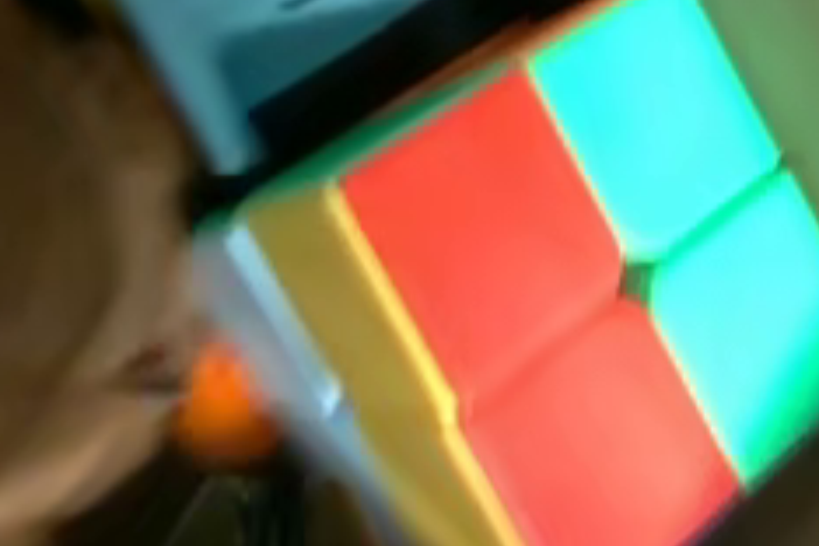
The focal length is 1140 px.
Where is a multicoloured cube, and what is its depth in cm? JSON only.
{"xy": [565, 337], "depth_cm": 10.7}
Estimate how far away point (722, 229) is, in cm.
11.1
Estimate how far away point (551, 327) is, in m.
0.11
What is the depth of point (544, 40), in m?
0.11
